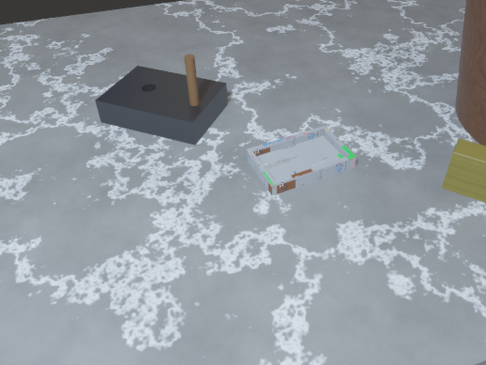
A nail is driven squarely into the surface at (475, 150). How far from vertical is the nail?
approximately 0 deg

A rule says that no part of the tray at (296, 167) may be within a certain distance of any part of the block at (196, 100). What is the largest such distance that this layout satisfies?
approximately 54 mm

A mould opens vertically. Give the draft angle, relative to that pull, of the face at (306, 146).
approximately 89 deg

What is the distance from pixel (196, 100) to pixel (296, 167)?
approximately 118 mm

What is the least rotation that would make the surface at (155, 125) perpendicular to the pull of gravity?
approximately 90 deg

